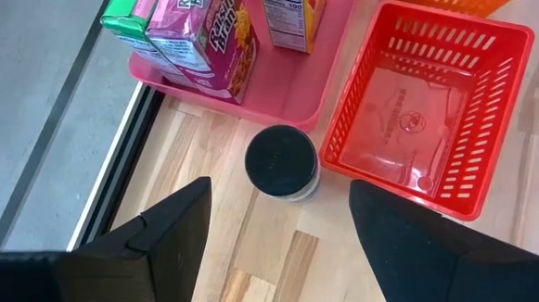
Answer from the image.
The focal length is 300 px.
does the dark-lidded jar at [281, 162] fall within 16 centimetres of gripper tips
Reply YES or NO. YES
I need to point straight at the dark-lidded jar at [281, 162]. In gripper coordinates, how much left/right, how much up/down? 0.6 centimetres to the right, 2.1 centimetres down
